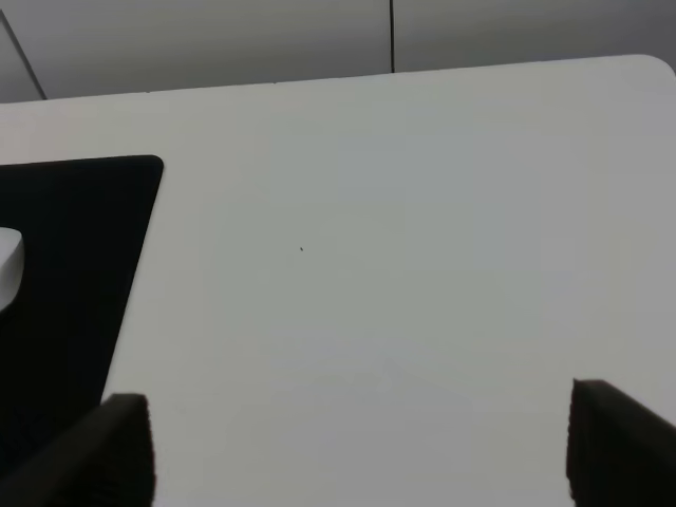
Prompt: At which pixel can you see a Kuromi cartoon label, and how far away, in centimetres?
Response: no Kuromi cartoon label in view

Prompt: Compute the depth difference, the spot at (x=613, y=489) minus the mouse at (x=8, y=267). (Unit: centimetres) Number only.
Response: -41.3

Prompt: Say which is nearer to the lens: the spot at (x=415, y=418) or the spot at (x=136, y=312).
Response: spot at (x=415, y=418)

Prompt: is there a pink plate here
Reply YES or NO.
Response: NO

